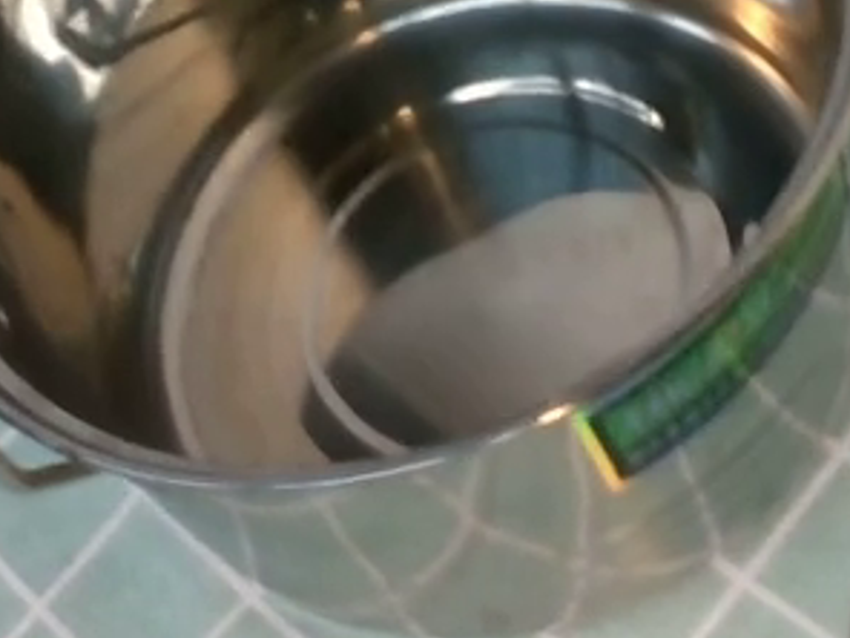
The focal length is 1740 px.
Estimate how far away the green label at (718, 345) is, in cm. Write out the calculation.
Real span ≈ 6.9 cm
Edges: (598, 458), (838, 234)
Span in the image = √((838 - 598)² + (458 - 234)²) = 328 px
Depth = focal length · real span / span in the image = 1740 · 6.9 / 328 = 36.6 cm
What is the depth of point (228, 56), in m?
0.50
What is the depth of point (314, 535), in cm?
34.5
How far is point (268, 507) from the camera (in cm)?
32.9
